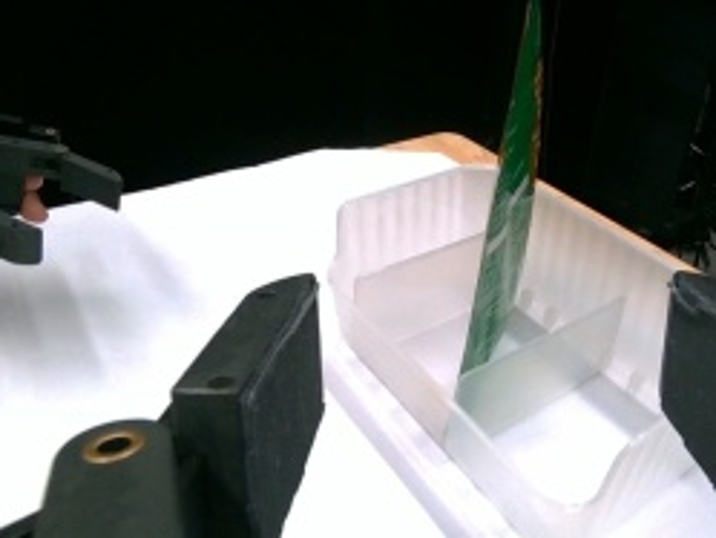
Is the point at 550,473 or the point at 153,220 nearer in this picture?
the point at 550,473

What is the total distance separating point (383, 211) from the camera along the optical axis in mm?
407

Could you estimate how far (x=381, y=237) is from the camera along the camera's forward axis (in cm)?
41.2

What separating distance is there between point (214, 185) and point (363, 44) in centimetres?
95.6

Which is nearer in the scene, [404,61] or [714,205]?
[404,61]

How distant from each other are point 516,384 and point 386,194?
0.149 m

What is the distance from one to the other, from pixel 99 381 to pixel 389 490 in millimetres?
195

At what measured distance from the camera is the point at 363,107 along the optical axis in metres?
1.538

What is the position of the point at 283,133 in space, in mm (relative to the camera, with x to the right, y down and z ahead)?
(-167, -314, 1486)

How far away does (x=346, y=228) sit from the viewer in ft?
1.306

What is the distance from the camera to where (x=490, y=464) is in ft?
0.956

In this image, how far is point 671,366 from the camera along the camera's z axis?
0.304 ft

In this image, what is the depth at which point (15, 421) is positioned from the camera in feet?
1.241

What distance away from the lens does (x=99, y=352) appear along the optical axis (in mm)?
425

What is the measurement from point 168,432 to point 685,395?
7.2cm

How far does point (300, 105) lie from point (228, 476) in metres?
1.455

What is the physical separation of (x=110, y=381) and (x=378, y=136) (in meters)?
1.283

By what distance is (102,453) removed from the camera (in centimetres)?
6.7

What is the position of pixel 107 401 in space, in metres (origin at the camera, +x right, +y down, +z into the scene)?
(-0.145, 0.078, 0.389)

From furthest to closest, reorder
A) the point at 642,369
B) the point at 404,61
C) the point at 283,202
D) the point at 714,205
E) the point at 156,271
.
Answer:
the point at 714,205, the point at 404,61, the point at 283,202, the point at 156,271, the point at 642,369

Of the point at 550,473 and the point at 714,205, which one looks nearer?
the point at 550,473

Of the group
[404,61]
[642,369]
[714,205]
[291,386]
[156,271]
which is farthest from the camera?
[714,205]

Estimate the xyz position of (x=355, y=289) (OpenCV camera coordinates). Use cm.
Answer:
(0.0, 1.2, 37.6)
